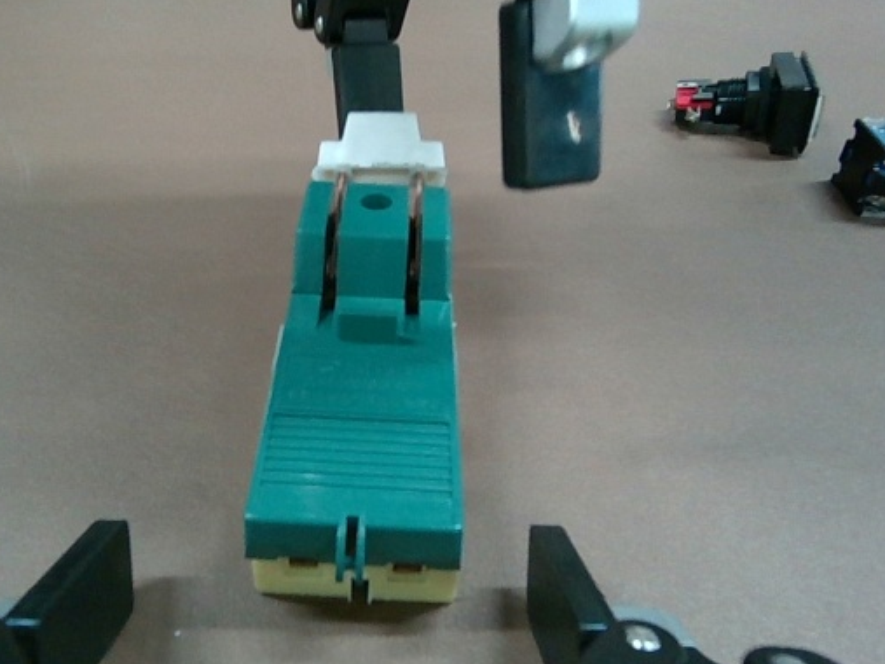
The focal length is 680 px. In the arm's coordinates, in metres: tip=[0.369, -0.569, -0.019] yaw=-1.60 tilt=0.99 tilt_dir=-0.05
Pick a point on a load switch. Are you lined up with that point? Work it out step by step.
Load switch: pixel (360, 408)
Where the gripper would land if lowered straight down: (331, 564)
Gap right in the picture ≈ 0.008 m
Gap up in the picture ≈ 0.015 m
Picture right, in the arm's axes = (cos(yaw), sin(yaw)) = (cos(-1.60), sin(-1.60)) = (-0.029, -1.000)
Picture up, in the arm's axes = (-sin(yaw), cos(yaw)) = (1.000, -0.029)
Move = gap right × picture right + gap up × picture up = 0.008 × (-0.029, -1.000) + 0.015 × (1.000, -0.029) = (0.015, -0.008) m
Target = tip + move = (0.369, -0.569) + (0.015, -0.008) = (0.384, -0.577) m
Length of the move = √(0.015² + (-0.008)²) = 0.017 m
Lined up (within 0.02 m)? 0.017 < 0.02, so yes
